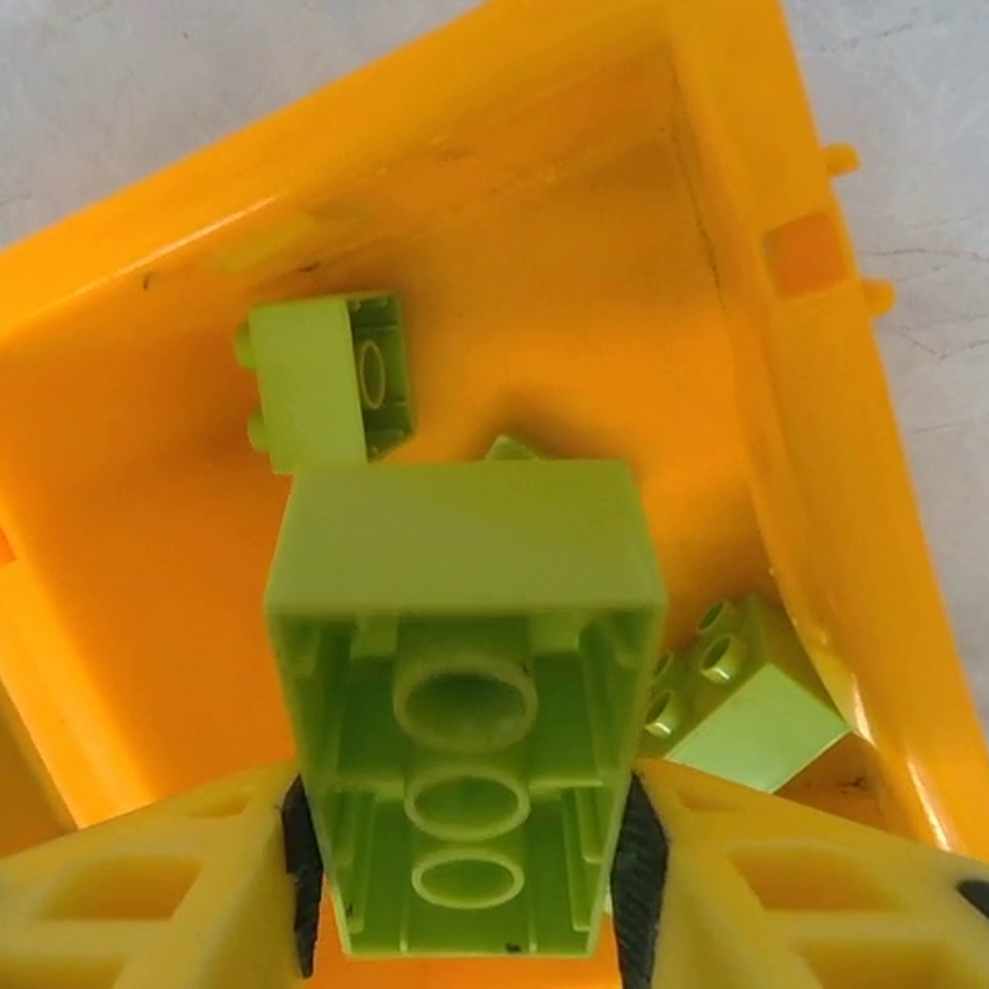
Prompt: Sideways and up-down adjustment to point the claw at the orange bin at pixel (586,184)?
Response: Translate 24 mm right and 58 mm up.

Prompt: Report the lime green lego at pixel (466,612)'s offset above or below the gripper's aim line in the gripper frame.
Response: Move 34 mm up.

Prompt: Is the lime green brick at pixel (740,709) positioned less than 96 mm from the arm's fingertips?
Response: Yes

